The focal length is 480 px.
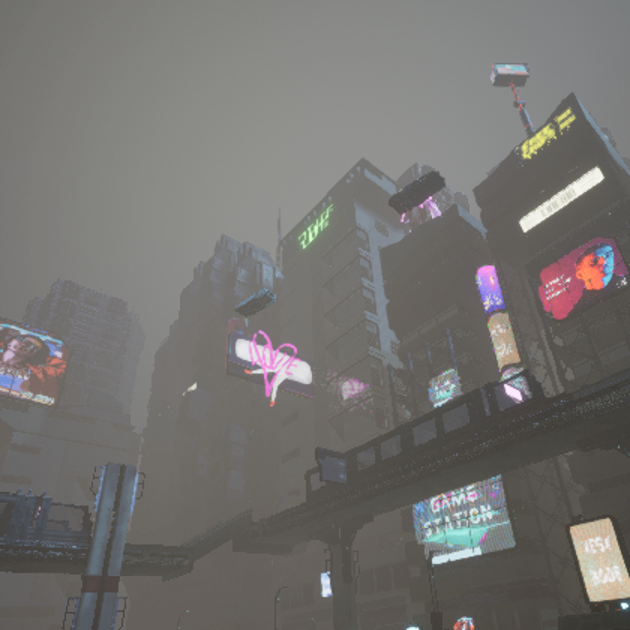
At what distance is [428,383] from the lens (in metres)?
48.5

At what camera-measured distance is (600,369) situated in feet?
104

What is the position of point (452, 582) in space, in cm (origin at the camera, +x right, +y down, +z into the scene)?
(1135, 2203, 3610)

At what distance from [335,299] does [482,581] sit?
48.0 meters

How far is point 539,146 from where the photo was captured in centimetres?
4657

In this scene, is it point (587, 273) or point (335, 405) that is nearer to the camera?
point (587, 273)

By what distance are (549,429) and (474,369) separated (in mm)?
19480

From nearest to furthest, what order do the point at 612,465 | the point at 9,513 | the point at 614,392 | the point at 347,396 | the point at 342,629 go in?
the point at 614,392 → the point at 612,465 → the point at 342,629 → the point at 9,513 → the point at 347,396

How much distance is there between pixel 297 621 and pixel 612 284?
51573 mm

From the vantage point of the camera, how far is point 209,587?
74549mm

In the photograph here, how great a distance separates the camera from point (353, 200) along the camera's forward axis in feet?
268

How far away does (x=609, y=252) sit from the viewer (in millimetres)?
34507

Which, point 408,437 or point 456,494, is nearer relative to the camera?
point 408,437

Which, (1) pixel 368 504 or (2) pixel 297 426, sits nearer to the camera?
(1) pixel 368 504

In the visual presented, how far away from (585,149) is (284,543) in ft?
152

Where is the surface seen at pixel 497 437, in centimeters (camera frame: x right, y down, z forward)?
(1101, 734, 2715)

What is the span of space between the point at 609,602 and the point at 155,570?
32.9 meters

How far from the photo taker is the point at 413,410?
44.9 metres

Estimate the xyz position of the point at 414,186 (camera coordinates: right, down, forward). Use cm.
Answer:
(777, -950, 3724)

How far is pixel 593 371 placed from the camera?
113ft

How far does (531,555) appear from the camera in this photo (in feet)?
107

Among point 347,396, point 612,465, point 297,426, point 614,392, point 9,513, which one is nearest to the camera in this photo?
point 614,392

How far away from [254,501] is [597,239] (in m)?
60.0
